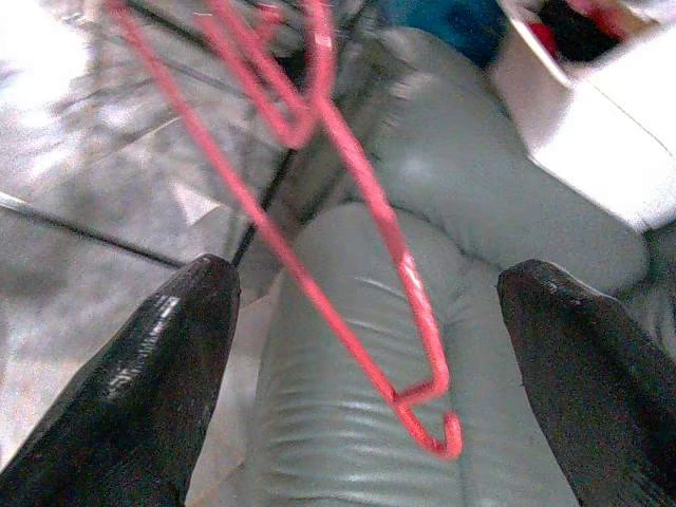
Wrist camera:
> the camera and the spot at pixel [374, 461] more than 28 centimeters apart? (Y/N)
Y.
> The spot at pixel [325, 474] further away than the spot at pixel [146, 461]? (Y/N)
Y.
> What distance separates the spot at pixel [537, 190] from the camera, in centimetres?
62.2
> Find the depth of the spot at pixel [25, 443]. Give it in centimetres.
5.5
